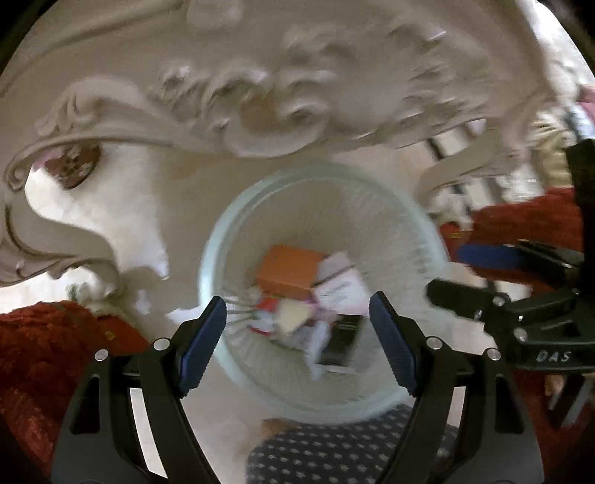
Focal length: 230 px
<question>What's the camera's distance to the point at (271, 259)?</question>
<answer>~11.7 inches</answer>
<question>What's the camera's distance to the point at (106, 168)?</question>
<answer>~16.0 inches</answer>
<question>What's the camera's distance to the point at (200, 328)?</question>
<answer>~3.3 inches</answer>
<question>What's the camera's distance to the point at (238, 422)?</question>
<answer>~12.6 inches</answer>
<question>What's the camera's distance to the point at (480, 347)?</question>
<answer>~18.8 inches</answer>
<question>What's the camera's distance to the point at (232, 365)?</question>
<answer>~5.9 inches</answer>
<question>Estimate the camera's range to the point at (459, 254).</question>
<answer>~6.3 inches</answer>
